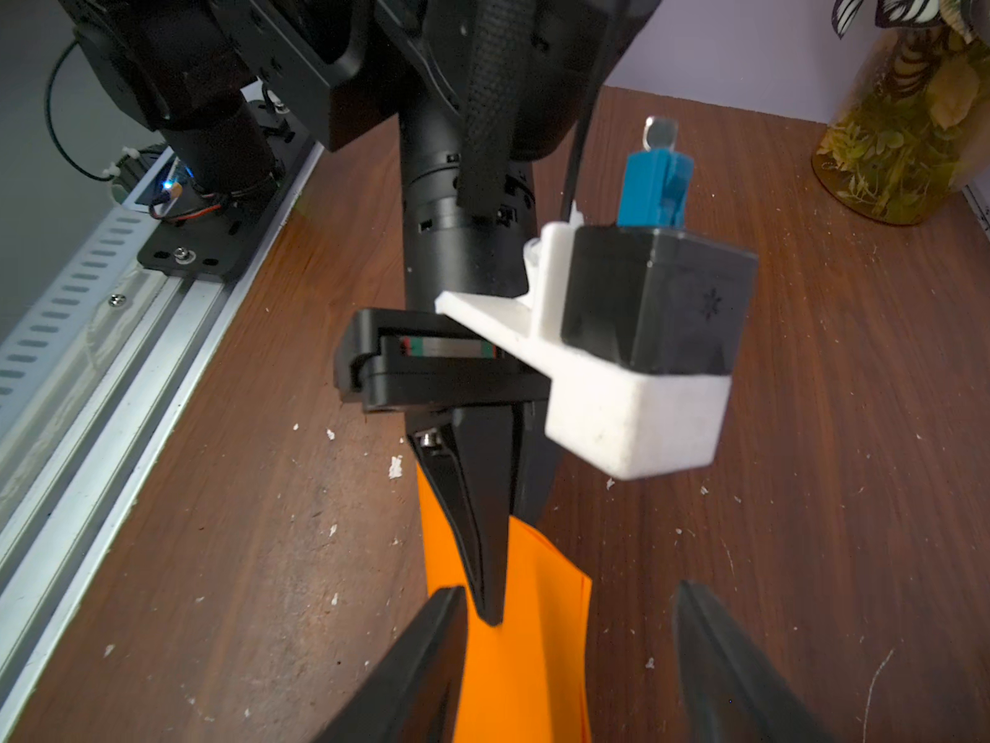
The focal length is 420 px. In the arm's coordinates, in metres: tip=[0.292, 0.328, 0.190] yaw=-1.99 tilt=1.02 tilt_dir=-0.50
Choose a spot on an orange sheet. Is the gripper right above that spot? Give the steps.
Orange sheet: at (525, 656)
Where the gripper would land: (532, 622)
Gap right in the image: about 0.000 m
Gap up in the image: about -0.010 m
Image right, in the arm's axes = (cos(yaw), sin(yaw)) = (cos(-1.99), sin(-1.99)) = (-0.407, -0.913)
Image up, in the arm's axes = (-sin(yaw), cos(yaw)) = (0.913, -0.407)
Move = gap right * image right + gap up * image up = 0.000 * (-0.407, -0.913) + (-0.010) * (0.913, -0.407) = (-0.009, 0.004) m
Target = tip + move = (0.292, 0.328) + (-0.009, 0.004) = (0.283, 0.332) m
Distance to move = sqrt((-0.009)^2 + 0.004^2) = 0.010 m
Lined up (within 0.02 m)? 0.010 < 0.02, so yes
